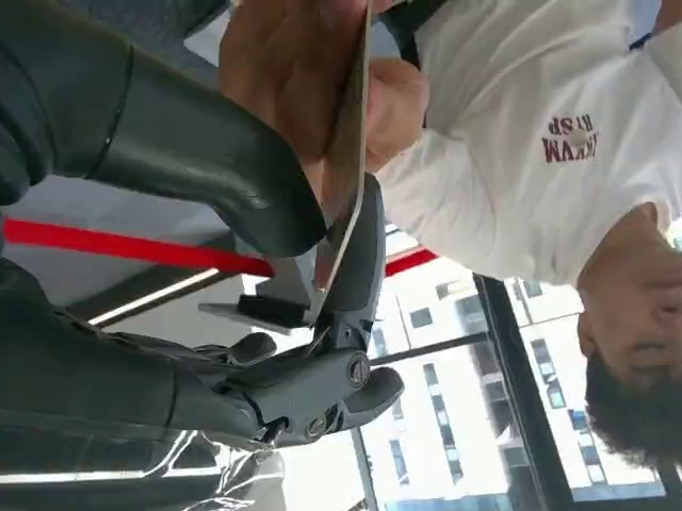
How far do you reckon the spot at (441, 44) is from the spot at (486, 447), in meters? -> 3.42 m
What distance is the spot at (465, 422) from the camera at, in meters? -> 3.55 m
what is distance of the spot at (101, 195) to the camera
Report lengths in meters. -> 2.69 m
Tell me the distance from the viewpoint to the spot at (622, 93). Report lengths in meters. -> 0.63 m
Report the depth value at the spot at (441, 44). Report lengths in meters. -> 0.68 m
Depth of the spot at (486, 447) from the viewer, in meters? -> 3.47 m
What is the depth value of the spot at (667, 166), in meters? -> 0.64 m
